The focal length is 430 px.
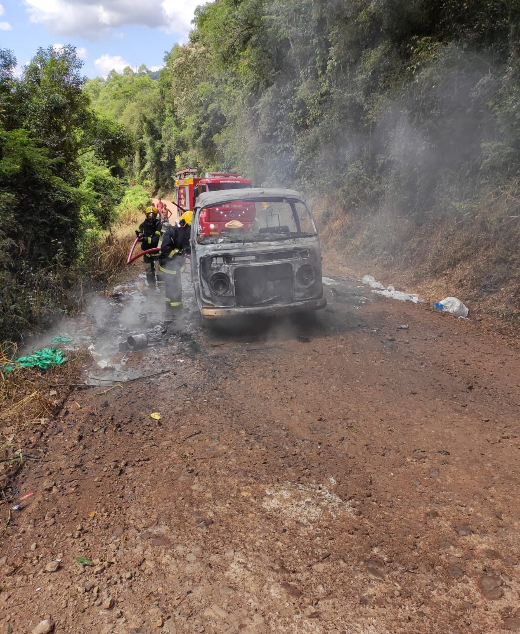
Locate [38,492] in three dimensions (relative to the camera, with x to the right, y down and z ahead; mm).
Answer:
(-1570, 1245, 3076)

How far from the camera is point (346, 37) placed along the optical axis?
38.9ft

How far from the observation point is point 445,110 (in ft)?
28.5

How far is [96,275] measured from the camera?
9570 mm

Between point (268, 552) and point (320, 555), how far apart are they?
296 millimetres

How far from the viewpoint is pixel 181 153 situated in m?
34.1

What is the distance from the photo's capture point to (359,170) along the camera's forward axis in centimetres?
1235

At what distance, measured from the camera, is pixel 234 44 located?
64.1ft

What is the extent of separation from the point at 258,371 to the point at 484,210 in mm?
5734

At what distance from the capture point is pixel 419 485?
119 inches

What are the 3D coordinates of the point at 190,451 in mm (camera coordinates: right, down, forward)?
(-554, 1074, 3455)

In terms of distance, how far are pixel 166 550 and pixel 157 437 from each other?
1.28m

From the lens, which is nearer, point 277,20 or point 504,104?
point 504,104

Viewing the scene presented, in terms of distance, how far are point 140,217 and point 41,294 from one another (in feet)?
41.8

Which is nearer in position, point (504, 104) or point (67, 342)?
point (67, 342)

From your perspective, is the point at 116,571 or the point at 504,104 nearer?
the point at 116,571

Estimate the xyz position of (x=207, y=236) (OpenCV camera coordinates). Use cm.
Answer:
(-78, -119, 642)

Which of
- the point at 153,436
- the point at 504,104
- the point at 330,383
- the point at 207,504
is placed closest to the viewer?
the point at 207,504

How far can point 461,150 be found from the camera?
885cm

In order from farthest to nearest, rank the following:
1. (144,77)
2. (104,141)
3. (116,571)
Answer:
(144,77) → (104,141) → (116,571)

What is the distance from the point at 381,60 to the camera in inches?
426

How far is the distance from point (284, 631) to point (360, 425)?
201cm

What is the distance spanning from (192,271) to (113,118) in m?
13.5
